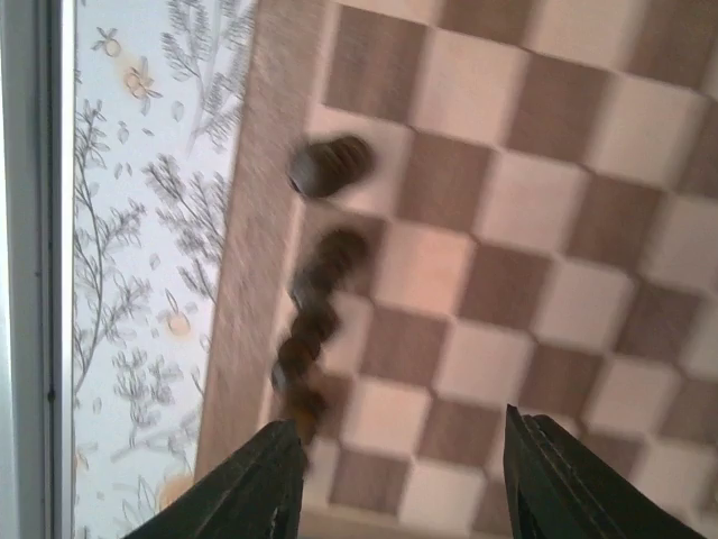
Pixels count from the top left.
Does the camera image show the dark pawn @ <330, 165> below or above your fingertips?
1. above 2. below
1
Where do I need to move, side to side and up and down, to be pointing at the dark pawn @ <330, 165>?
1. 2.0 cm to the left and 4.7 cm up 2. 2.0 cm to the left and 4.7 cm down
1
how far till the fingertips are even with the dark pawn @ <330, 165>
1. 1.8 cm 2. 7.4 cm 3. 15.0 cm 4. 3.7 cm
4
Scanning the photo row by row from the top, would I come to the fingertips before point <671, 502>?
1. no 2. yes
2
